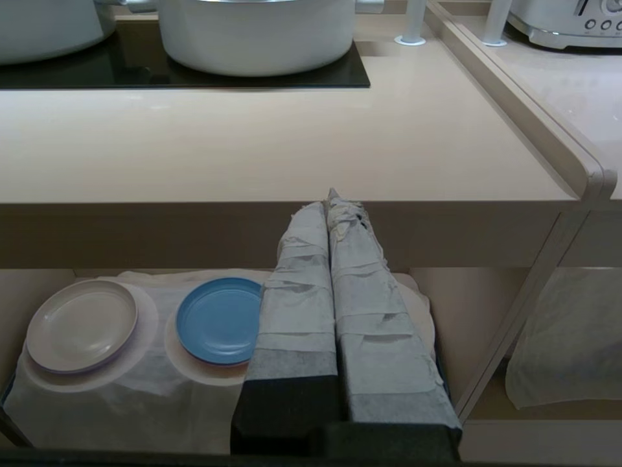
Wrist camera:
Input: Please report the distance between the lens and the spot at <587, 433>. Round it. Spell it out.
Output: seventy-seven centimetres
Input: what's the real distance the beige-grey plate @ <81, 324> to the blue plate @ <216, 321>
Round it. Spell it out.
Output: twenty-five centimetres
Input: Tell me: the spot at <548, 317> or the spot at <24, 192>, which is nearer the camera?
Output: the spot at <24, 192>
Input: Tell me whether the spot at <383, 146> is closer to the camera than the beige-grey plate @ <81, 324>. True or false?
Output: true
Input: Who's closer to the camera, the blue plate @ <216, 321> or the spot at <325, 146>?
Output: the spot at <325, 146>
